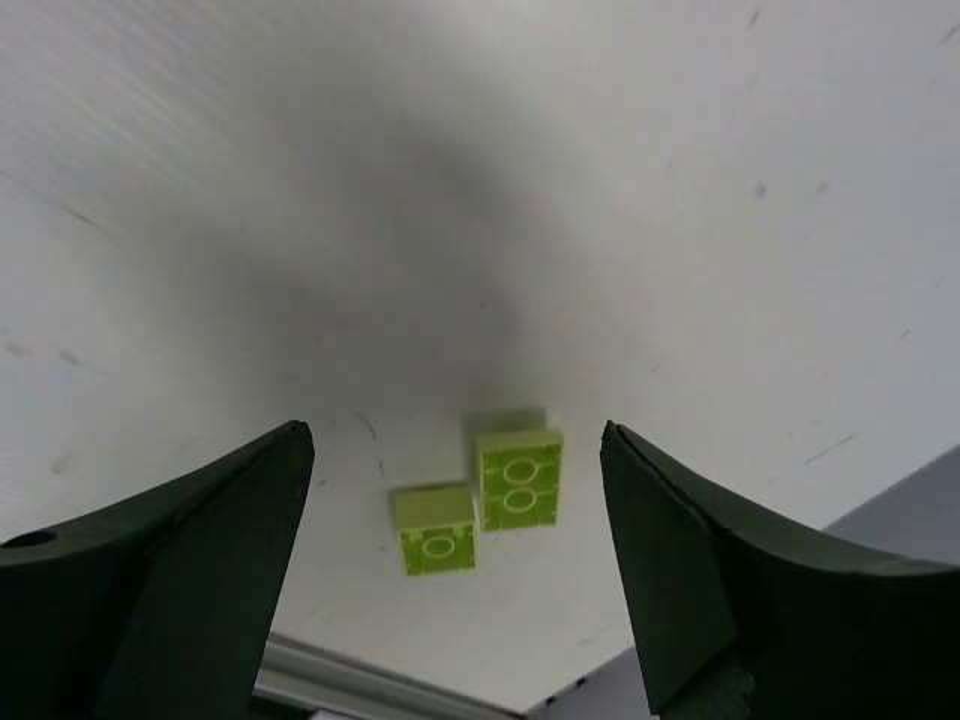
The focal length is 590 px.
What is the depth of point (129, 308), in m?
0.19
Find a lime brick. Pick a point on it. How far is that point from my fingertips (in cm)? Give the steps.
Where the fingertips would meet: pixel (455, 434), depth ≈ 14.9 cm
Lime brick: pixel (518, 464), depth ≈ 22.0 cm
Ahead = object depth − fingertip depth = 22.0 − 14.9 = 7.1 cm
Right of the fingertips ≈ 2.0 cm
Down from the fingertips ≈ 1.9 cm
Distance = √(ahead² + right² + down²) = √(7.1² + 2.0² + 1.9²) = 7.6 cm
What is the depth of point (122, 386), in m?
0.20
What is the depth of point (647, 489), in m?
0.11
